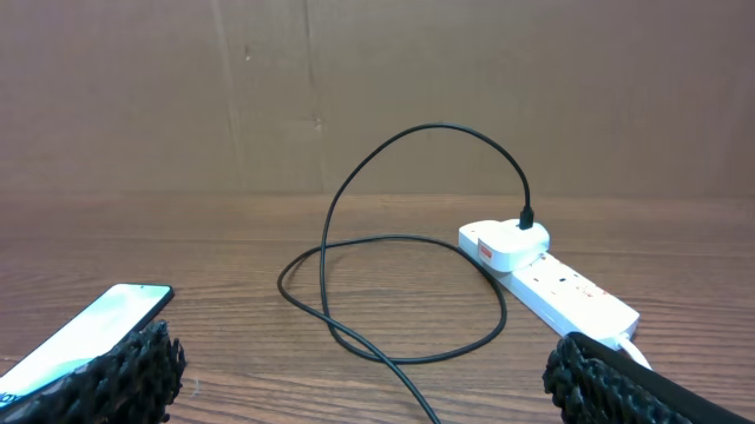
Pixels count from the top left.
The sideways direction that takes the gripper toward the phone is left.
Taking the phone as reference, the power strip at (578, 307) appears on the right side in the photo.
